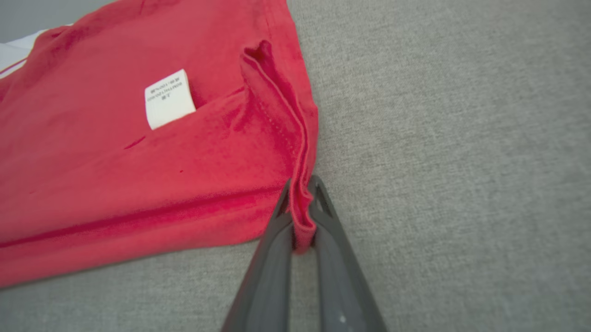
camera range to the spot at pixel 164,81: 12.6cm.
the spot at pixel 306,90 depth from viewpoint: 11.8cm.
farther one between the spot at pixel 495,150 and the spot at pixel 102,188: The spot at pixel 102,188.
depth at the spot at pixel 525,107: 9.4cm.
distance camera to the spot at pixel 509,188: 8.4cm.
